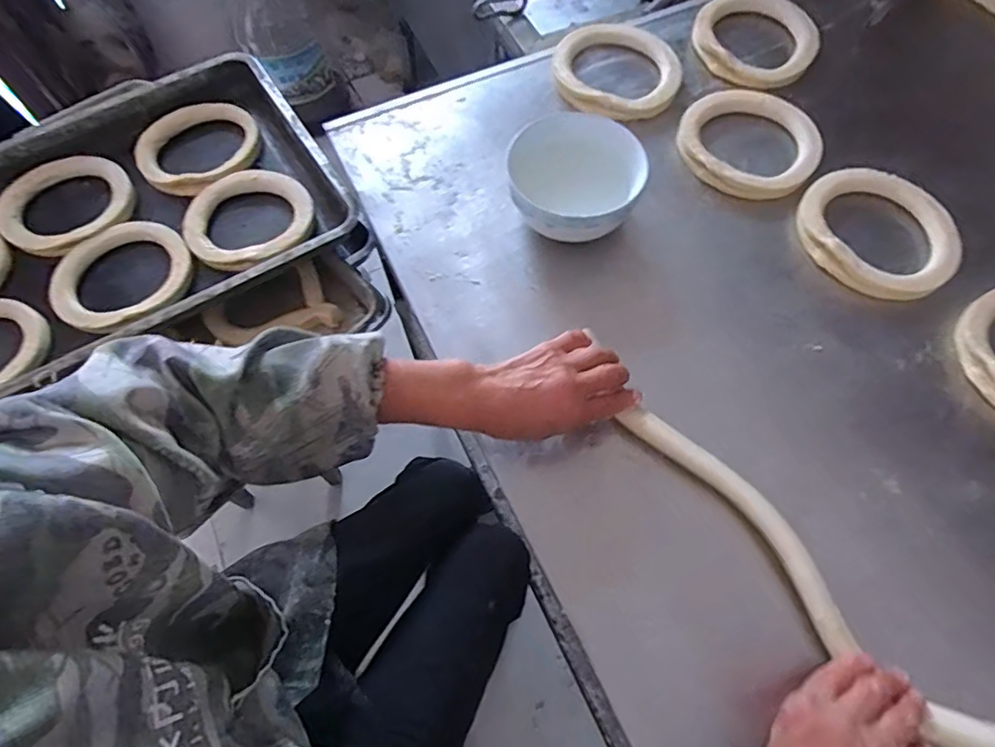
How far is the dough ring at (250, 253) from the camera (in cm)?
76.3
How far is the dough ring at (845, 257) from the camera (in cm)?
64.0
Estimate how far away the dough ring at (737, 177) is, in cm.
70.5
